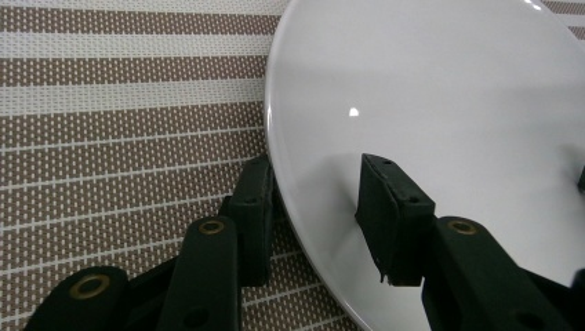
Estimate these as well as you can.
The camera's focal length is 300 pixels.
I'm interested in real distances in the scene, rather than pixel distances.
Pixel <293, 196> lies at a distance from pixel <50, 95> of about 9.2 cm.
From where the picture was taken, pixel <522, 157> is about 15.6 cm away.
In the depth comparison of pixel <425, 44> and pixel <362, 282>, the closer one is pixel <362, 282>.
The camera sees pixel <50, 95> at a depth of 10.4 cm.
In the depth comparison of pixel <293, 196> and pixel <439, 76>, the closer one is pixel <293, 196>.
